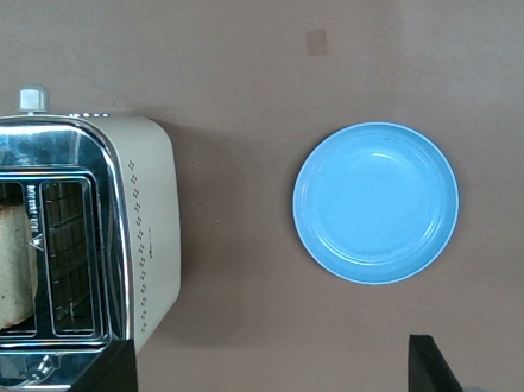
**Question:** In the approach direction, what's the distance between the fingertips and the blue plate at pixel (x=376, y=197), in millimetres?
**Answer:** approximately 401 millimetres

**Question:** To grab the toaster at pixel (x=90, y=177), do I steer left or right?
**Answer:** left

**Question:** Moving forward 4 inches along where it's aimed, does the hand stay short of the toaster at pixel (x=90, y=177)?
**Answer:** yes

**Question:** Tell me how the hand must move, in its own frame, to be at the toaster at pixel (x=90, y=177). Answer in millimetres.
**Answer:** 171 millimetres to the left, 39 millimetres up, 228 millimetres forward

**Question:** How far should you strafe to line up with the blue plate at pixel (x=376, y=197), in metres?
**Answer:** 0.097 metres to the right

